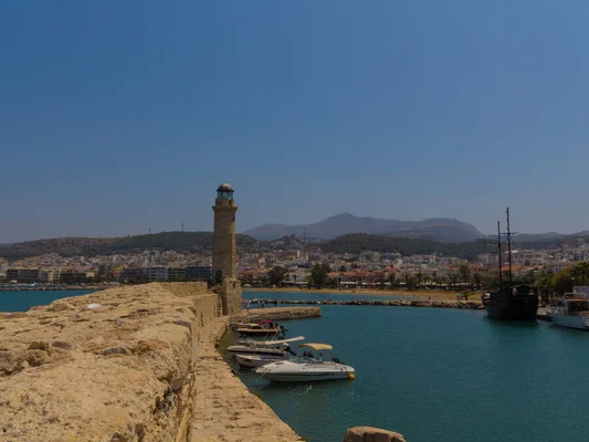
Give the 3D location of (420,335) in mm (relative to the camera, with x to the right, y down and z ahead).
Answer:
(8111, 7374, 32517)

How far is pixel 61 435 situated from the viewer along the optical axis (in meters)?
1.90

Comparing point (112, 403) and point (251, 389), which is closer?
point (112, 403)

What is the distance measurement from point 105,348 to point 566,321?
1516 inches

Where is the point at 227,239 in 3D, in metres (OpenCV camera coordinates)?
(-4.63, 1.26, 34.78)

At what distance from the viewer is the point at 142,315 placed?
4961 millimetres

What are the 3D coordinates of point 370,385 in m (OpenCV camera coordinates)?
(2.67, 5.76, 17.70)

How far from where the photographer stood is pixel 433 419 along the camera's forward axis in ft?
45.0

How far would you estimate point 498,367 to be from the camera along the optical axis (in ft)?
71.1

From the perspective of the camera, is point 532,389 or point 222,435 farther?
point 532,389

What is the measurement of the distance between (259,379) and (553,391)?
10.2 m

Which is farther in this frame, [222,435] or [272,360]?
[272,360]

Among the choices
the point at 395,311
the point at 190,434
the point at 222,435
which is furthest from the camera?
the point at 395,311

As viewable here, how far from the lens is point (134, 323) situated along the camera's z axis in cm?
434

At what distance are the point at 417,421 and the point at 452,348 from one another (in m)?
14.3

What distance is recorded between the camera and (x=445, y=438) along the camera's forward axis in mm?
12268

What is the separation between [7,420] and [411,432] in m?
12.2

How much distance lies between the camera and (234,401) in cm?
1089

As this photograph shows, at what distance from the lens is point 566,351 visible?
2566 centimetres

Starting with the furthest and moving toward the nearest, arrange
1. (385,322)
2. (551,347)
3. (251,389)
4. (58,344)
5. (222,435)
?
(385,322), (551,347), (251,389), (222,435), (58,344)

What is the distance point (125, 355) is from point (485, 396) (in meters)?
16.0

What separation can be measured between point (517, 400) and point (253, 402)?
9.62 m

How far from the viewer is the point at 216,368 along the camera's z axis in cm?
1502
